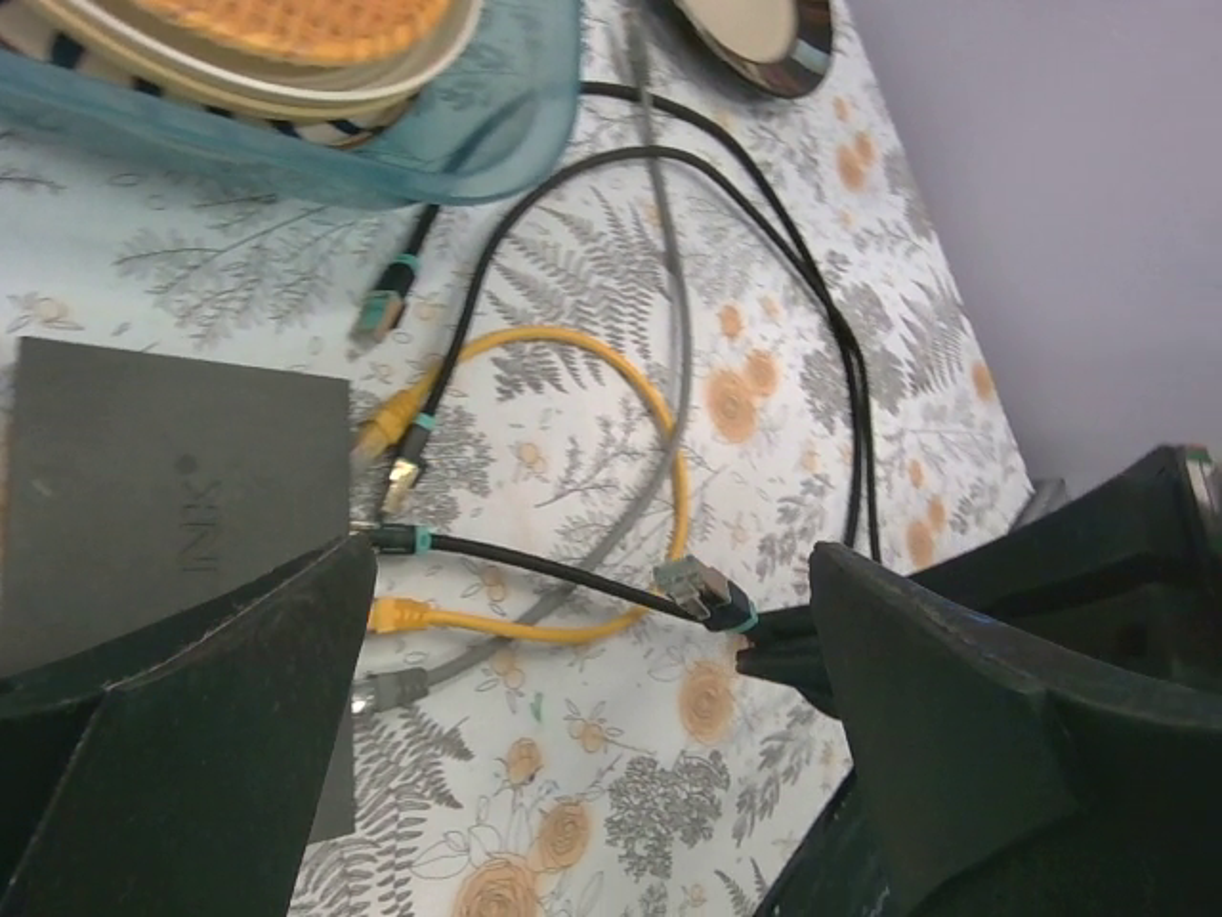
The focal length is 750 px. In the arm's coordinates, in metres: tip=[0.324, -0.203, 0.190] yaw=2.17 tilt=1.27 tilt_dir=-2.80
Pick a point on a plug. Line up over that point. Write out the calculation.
Plug: pixel (697, 587)
Spot straight below the gripper: (299, 618)
Offset right in the picture ≈ 0.050 m
Offset up in the picture ≈ 0.000 m
Picture right, in the arm's axes = (cos(yaw), sin(yaw)) = (cos(2.17), sin(2.17)) = (-0.564, 0.826)
Picture up, in the arm's axes = (-sin(yaw), cos(yaw)) = (-0.826, -0.564)
Move = offset right × picture right + offset up × picture up = 0.050 × (-0.564, 0.826) + 0.000 × (-0.826, -0.564) = (-0.028, 0.041) m
Target = tip + move = (0.324, -0.203) + (-0.028, 0.041) = (0.296, -0.162) m
Length of the move = √((-0.028)² + 0.041²) = 0.050 m
Lined up to begin with (within 0.02 m)? 0.050 ≥ 0.02, so no
